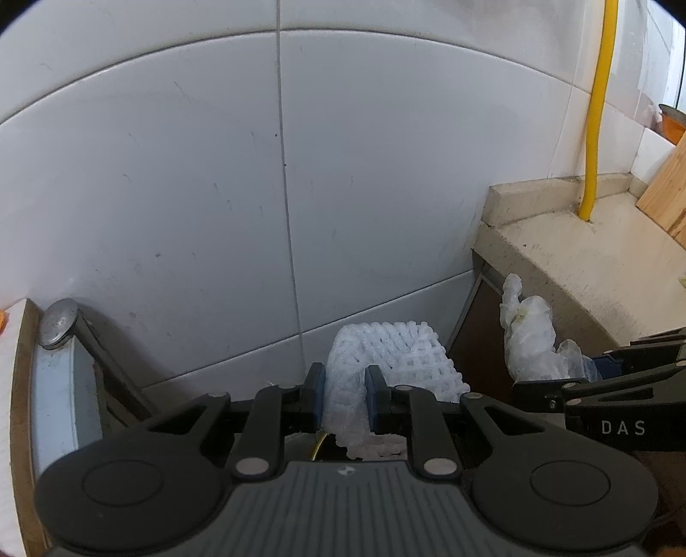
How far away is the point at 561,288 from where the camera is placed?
236 mm

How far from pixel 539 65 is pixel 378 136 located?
0.189 meters

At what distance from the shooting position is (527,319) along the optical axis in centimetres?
17.8

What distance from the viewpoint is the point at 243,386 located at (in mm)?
301

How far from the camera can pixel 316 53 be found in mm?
136

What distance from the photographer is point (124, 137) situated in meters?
0.118

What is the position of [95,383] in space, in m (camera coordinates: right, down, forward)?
(-0.148, 0.052, 0.142)

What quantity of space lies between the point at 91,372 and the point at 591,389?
0.854 ft

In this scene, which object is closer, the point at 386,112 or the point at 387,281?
the point at 386,112

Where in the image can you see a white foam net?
(386, 364)

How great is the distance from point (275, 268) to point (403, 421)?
0.526 feet

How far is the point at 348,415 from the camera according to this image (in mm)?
134

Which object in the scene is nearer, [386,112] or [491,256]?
[386,112]

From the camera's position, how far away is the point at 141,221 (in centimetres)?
15.4

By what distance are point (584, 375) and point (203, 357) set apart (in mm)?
279

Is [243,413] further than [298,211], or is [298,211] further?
[298,211]

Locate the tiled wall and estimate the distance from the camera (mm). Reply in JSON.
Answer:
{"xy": [215, 172], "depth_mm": 159}

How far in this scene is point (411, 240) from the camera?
0.275 meters

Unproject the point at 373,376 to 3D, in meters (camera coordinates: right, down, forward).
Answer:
(0.011, 0.031, 0.123)
